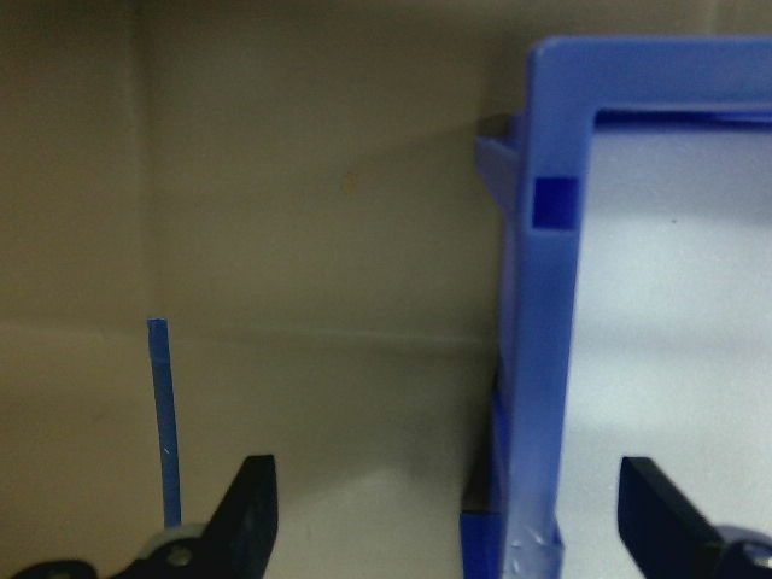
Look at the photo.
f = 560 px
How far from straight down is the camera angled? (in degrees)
roughly 17°
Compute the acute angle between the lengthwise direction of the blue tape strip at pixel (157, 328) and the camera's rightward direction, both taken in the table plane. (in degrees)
roughly 88°
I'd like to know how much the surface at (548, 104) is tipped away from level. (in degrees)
roughly 6°
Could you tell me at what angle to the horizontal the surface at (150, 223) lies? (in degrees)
roughly 0°
